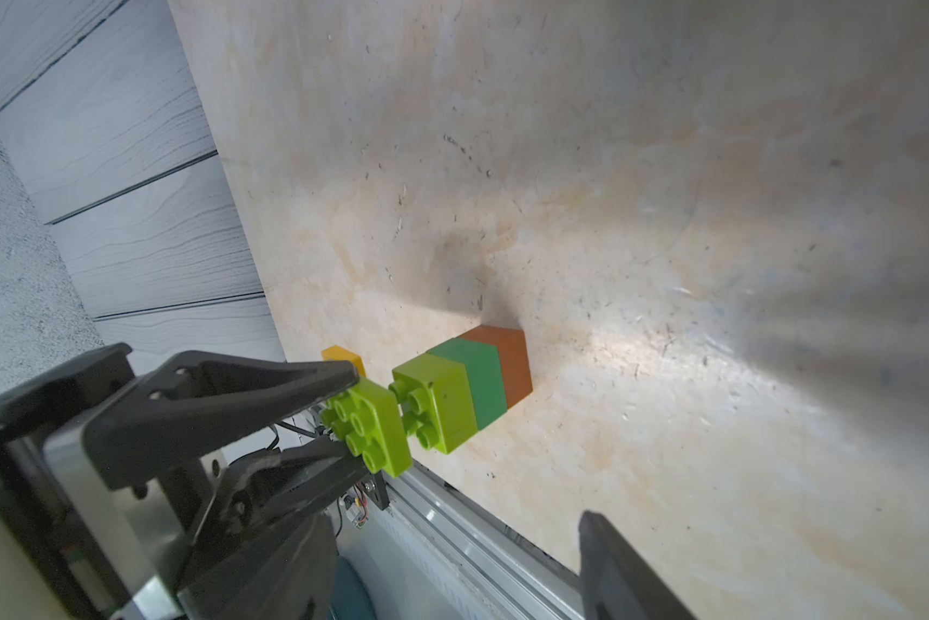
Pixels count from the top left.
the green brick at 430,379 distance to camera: 14.6 centimeters
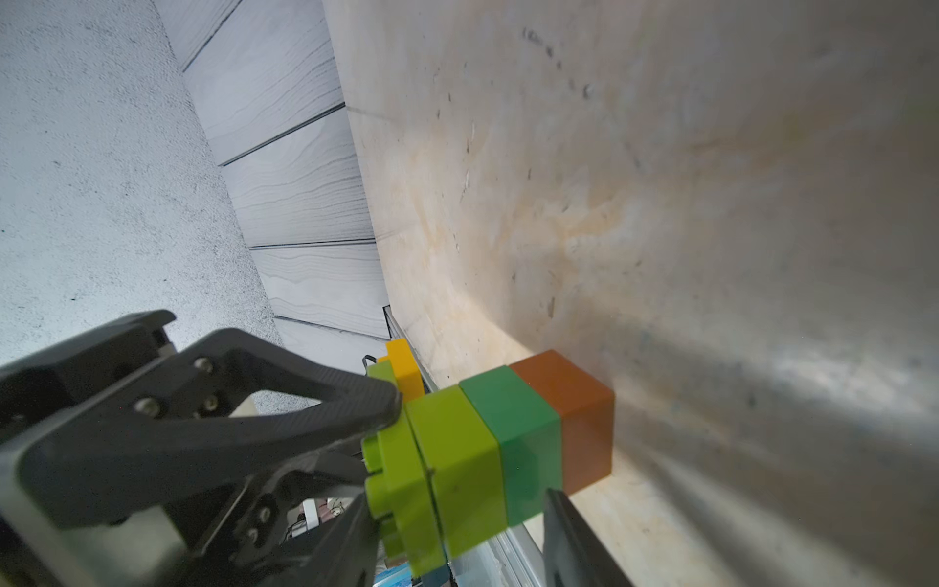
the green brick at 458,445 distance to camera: 8.5 centimeters
